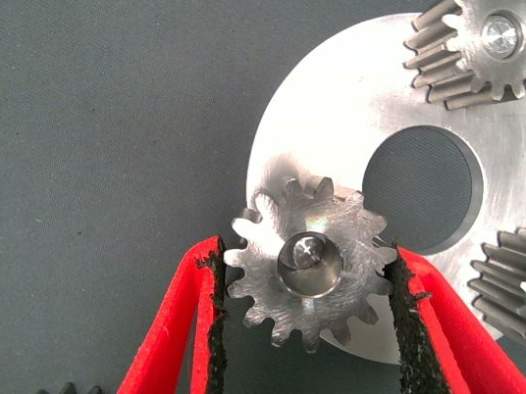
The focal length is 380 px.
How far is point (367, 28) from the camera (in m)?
0.146
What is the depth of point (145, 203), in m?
0.144
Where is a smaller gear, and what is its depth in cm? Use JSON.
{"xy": [525, 286], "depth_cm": 12.8}
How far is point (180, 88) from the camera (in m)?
0.144
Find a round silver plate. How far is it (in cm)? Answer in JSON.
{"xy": [348, 97], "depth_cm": 14.6}
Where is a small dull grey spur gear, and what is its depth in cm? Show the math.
Pixel: (312, 261)
Opposite edges: (296, 328), (326, 178)
Apparent size = sqrt((326 - 296)^2 + (328 - 178)^2) = 153 px
Actual size: about 3.5 cm
Distance = focal length * actual size / apparent size = 380 * 3.5 / 153 = 8.7 cm
